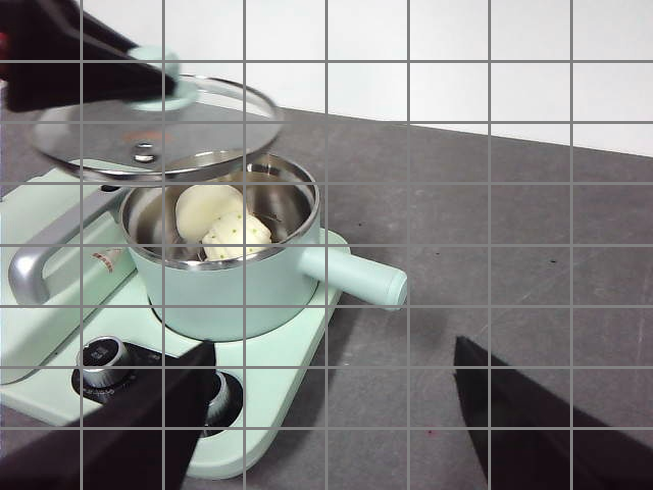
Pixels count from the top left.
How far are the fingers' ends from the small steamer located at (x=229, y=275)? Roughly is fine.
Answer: About 21 centimetres.
